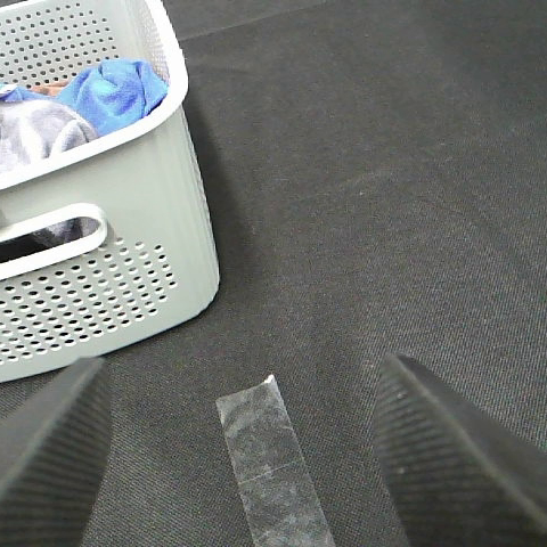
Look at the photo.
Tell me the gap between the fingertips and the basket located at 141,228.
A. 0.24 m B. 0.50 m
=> A. 0.24 m
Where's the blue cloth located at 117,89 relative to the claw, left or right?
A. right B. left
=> B. left
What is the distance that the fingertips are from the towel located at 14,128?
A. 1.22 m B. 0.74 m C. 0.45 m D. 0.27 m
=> C. 0.45 m
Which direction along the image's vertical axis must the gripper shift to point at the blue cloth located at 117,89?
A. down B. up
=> B. up
